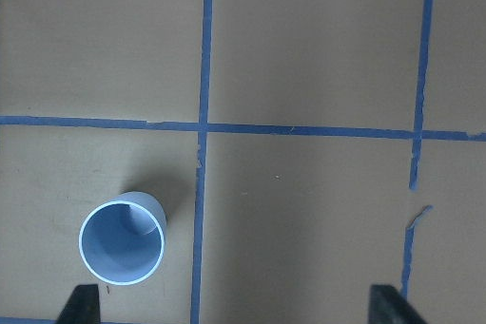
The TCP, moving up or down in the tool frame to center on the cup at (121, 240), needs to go 9.3 cm down.
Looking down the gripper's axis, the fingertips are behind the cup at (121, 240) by 31.7 cm.
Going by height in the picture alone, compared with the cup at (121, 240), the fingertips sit lower.
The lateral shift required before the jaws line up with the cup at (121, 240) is 9.8 cm left.
